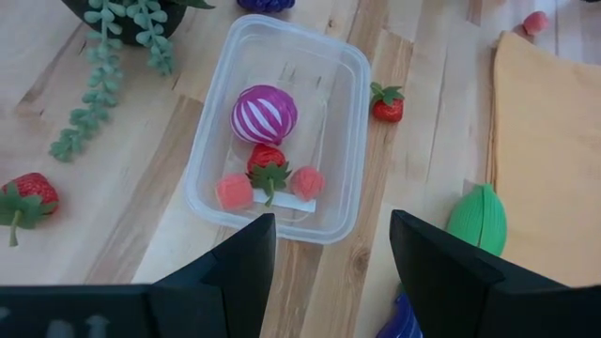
Q: Horizontally speaking, is the tupperware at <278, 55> right of the tool tip? True or false?
A: False.
Q: What lateral offset do the fingertips have to make up to be aligned with the striped purple ball? Tell me briefly.
A: Probably 40 mm left.
Q: Where does the strawberry at <387, 99> sit laterally compared with the fingertips? Tell me briefly.
A: About 70 mm right, I think.
Q: How far forward is the striped purple ball, measured from the fingertips along where the gripper points? Tell me briefly.
A: The striped purple ball: 130 mm.
